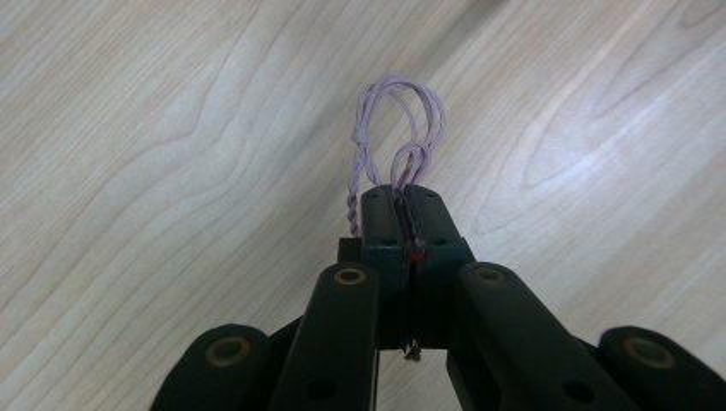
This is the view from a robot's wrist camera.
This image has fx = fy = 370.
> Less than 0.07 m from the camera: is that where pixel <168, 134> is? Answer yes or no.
No
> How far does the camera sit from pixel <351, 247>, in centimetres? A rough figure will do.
Approximately 9 cm.
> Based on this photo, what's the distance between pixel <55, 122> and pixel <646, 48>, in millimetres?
They're about 250 mm apart.
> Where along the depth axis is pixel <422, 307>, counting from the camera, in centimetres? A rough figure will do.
About 8 cm from the camera.
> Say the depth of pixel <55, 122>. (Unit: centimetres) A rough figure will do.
Roughly 16 cm from the viewpoint.
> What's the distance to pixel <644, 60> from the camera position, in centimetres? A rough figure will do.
15 cm from the camera.
